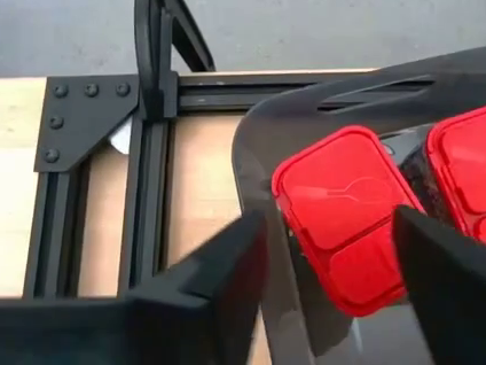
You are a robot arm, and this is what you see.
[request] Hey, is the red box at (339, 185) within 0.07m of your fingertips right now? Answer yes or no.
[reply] Yes.
